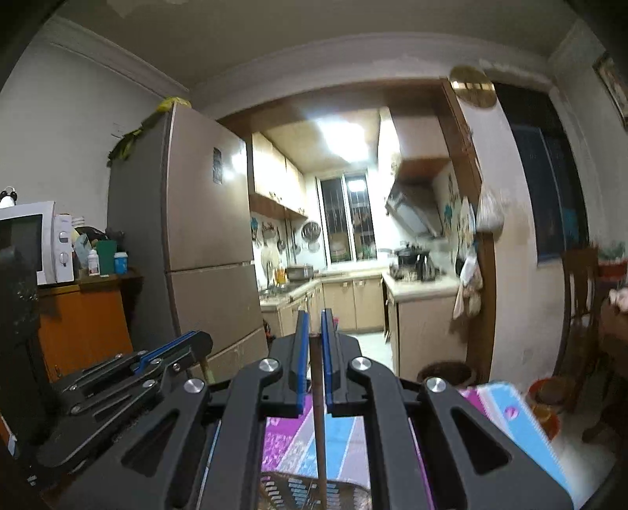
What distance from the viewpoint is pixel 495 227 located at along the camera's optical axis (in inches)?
39.74

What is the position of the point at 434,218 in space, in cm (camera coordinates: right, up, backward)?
(106.0, 37.0, -194.8)

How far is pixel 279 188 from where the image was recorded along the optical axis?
7.819 feet

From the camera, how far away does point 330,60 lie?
1201mm

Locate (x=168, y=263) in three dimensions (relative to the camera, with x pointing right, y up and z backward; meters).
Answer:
(-0.504, -0.014, -0.720)

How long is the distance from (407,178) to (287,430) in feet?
6.463

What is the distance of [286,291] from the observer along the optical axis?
2202mm

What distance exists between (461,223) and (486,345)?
2.511ft

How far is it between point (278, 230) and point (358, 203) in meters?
1.235

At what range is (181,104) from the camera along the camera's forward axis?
0.737 metres

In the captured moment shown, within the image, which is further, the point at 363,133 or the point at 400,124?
the point at 363,133

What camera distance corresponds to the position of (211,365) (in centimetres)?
81.6

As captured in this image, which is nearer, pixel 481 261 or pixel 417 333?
pixel 481 261

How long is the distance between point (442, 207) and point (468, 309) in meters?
0.977

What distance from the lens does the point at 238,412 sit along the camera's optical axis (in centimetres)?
5.5

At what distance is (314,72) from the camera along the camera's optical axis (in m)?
1.229

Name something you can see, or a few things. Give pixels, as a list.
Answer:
- microwave [35, 244]
- chopstick [320, 423]

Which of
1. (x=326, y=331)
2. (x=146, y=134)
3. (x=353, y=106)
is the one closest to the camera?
(x=326, y=331)
